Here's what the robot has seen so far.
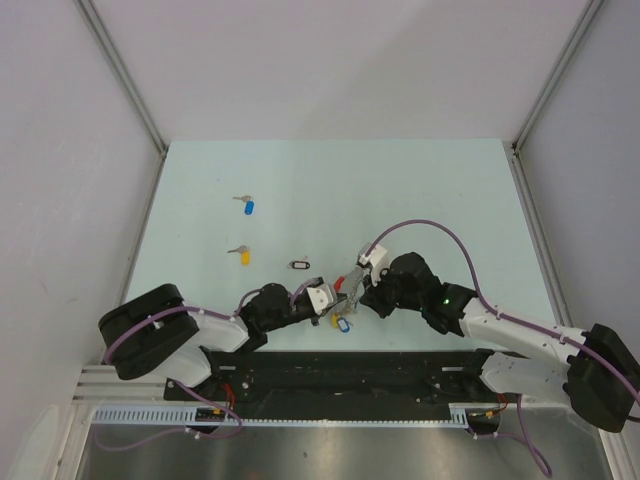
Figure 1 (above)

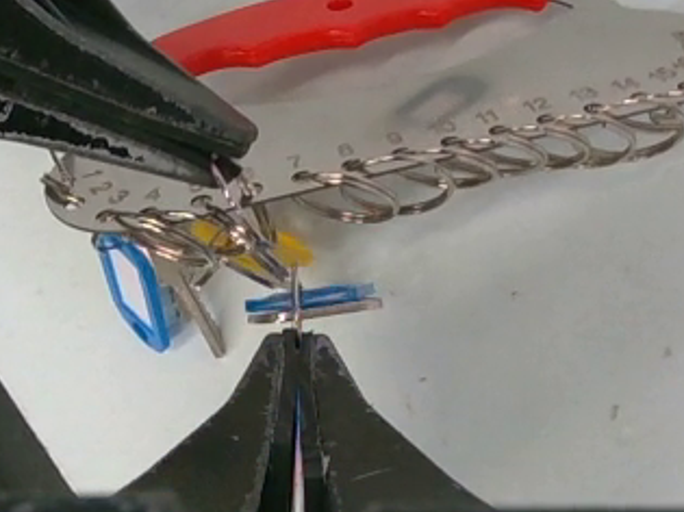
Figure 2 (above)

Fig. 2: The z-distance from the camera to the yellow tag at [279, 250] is 165 mm.
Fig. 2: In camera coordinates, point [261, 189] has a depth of 155 mm.
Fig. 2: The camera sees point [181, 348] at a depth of 235 mm.
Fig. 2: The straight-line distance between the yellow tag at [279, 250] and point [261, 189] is 15 mm.
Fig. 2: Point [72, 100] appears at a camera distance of 124 mm.
